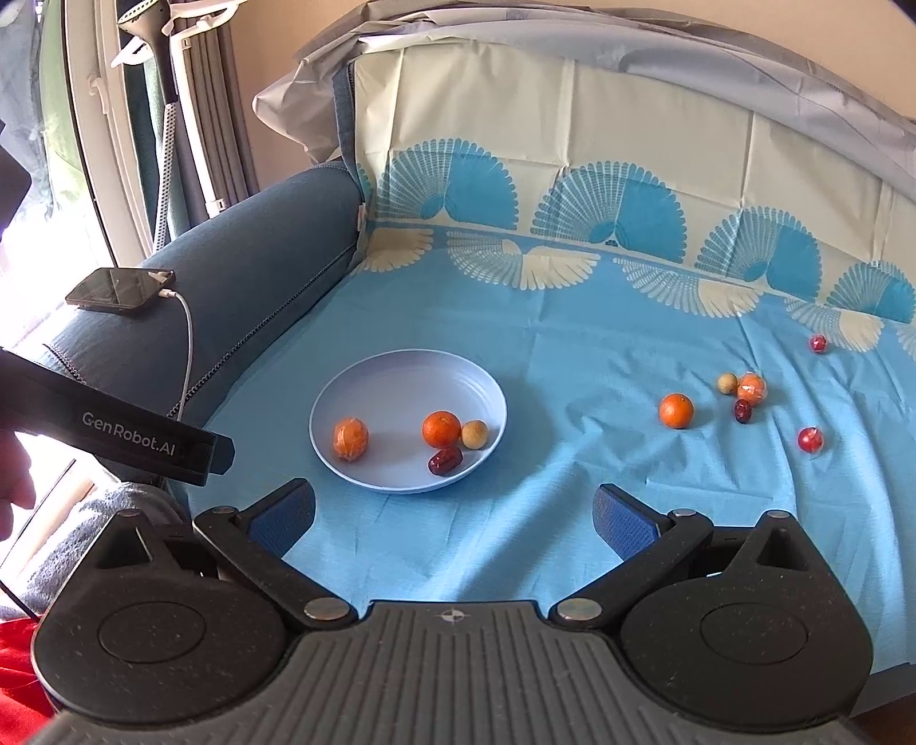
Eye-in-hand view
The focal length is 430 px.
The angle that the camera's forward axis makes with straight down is 50°.
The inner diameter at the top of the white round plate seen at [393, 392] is 18 centimetres.
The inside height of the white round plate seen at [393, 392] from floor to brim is 2 centimetres.
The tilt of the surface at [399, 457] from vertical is 88°.
